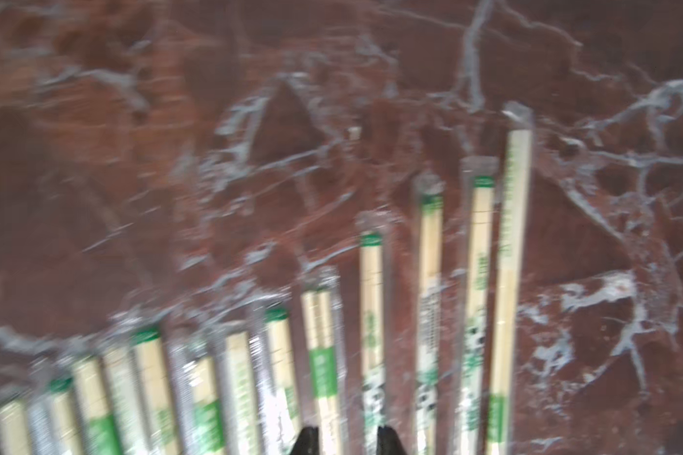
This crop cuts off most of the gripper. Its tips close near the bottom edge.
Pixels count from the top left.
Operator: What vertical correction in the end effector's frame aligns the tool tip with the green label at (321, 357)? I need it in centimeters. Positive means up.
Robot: -4.6
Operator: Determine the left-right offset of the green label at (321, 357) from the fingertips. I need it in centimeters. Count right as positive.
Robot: -1.5
